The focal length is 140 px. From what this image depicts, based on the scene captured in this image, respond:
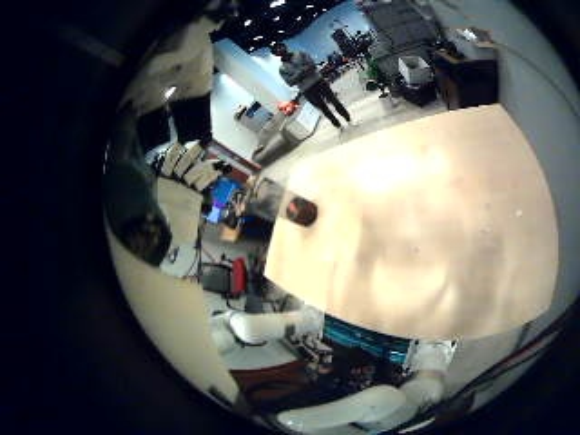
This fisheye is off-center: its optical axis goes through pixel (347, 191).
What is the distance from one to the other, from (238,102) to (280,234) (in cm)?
476.1

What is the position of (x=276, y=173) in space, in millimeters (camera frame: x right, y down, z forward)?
(-1683, -435, 2934)

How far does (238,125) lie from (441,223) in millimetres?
4875

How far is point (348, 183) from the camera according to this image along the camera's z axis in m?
0.56

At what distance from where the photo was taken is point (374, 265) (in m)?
0.36

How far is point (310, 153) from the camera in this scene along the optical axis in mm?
2411

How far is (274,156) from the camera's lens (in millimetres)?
3276

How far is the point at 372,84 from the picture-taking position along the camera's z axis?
142.8cm

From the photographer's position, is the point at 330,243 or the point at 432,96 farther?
the point at 432,96

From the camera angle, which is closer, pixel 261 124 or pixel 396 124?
pixel 396 124

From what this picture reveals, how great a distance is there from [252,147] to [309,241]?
168.54 inches

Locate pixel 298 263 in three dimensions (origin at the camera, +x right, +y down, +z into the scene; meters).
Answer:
(-0.216, 0.310, 0.522)

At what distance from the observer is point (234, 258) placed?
175.1 cm

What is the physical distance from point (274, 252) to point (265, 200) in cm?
39.3

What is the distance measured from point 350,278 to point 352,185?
33.7 centimetres

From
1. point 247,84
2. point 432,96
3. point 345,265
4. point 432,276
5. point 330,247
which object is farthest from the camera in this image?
point 247,84

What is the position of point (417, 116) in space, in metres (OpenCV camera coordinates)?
(0.865, -0.934, 1.447)

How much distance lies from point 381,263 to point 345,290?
15.0 cm

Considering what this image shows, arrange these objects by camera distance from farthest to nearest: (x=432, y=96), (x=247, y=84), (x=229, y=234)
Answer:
(x=247, y=84)
(x=432, y=96)
(x=229, y=234)

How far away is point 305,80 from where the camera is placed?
137.8cm

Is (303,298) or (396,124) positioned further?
(396,124)

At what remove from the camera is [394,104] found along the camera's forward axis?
1.76 metres

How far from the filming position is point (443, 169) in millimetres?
368
